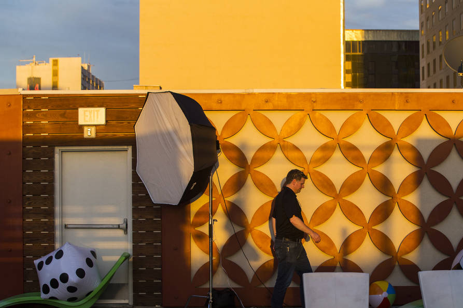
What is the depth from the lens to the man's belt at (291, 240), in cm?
653.9
